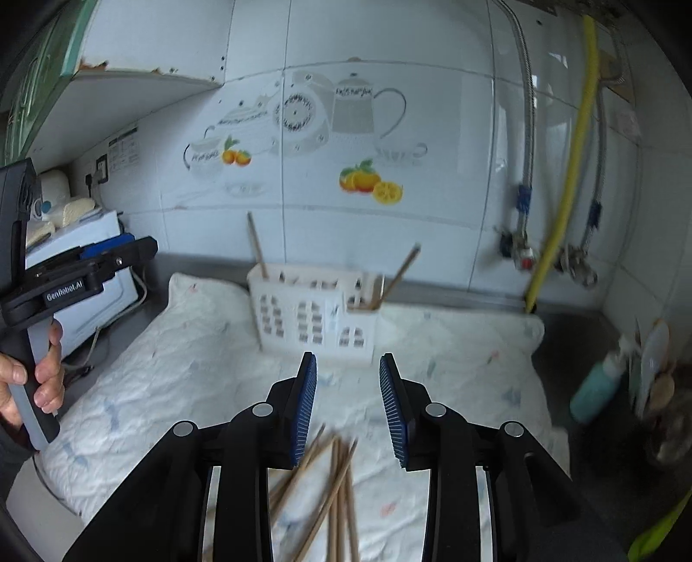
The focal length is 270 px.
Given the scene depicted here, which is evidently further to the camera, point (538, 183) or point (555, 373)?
point (555, 373)

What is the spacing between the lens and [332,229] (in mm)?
435

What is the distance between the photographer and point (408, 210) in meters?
0.391

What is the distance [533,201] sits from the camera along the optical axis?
32.3cm

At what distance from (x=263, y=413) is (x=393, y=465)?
0.269 metres

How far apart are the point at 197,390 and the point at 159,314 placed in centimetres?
30.5

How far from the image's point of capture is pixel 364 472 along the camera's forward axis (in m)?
0.260

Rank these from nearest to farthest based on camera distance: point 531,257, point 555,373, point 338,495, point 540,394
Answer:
1. point 338,495
2. point 531,257
3. point 540,394
4. point 555,373

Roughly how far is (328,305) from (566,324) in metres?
0.446

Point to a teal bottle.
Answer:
(599, 387)

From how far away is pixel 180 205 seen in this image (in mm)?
477

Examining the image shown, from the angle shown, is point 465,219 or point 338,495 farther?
point 465,219

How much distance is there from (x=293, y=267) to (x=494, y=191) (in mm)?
337

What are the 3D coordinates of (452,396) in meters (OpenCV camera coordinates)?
(0.163, 0.154, 0.360)

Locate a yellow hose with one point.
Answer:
(571, 174)

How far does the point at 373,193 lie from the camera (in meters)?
0.390

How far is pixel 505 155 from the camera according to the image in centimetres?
30.7

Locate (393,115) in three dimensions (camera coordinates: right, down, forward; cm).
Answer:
(7.2, -26.3, 32.3)

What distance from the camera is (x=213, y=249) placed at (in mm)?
511
